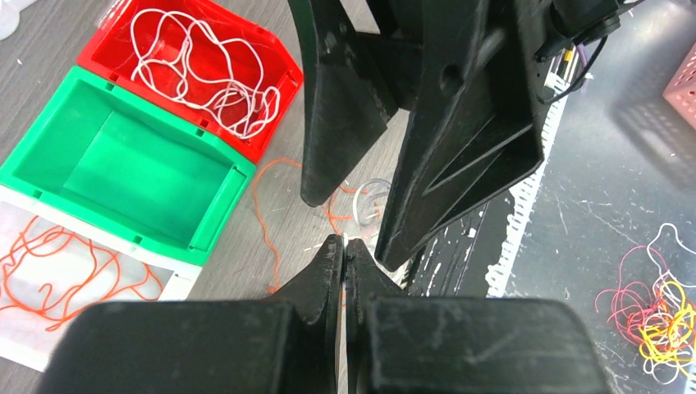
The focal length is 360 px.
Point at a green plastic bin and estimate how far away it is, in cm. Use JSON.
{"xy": [112, 160], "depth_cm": 38.4}
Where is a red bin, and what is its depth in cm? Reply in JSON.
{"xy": [107, 57], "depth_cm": 33.7}
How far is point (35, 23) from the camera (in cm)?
38.3
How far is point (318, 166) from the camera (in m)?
0.183
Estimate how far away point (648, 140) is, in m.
0.560
